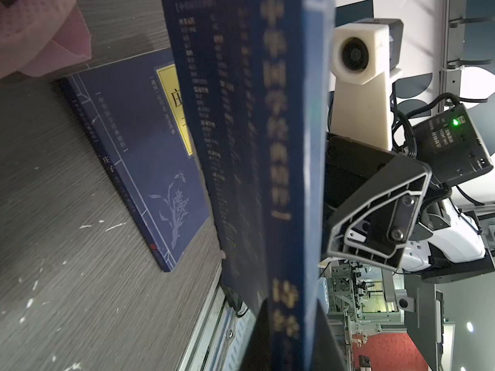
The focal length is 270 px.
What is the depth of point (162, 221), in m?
0.27
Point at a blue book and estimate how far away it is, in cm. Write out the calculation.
Pixel: (124, 99)
Edge pixels: (114, 63), (172, 269)
Apparent size = √((172 − 114)² + (269 − 63)²) = 214 px
True size ≈ 18.8 cm
Distance from the camera = focal length × true size / apparent size = 270 × 18.8 / 214 = 23.7 cm
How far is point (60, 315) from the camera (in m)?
0.18
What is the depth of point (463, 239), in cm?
38.8
